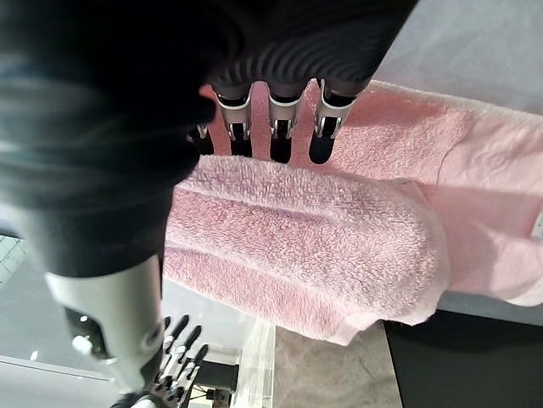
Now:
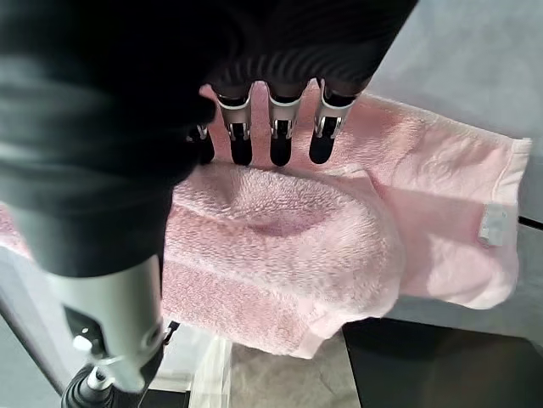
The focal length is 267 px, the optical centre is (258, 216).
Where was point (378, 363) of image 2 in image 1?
[419, 351]
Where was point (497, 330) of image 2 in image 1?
out of view
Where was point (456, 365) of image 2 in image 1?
[505, 358]
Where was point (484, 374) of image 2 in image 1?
[535, 368]
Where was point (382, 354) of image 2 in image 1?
[423, 343]
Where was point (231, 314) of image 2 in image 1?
[273, 302]
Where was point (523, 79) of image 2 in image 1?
out of view
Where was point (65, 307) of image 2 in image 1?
on the gripper
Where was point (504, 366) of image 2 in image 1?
out of view
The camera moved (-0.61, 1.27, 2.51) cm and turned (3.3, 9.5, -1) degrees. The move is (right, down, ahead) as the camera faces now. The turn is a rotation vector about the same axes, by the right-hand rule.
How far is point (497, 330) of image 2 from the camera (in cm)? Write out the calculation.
Same point in image 1: out of view, so can't triangulate
Depth ≈ 42.5 cm
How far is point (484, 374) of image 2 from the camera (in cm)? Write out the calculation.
Same point in image 1: (535, 368)
Lens distortion: too large to triangulate
Depth ≈ 36.1 cm
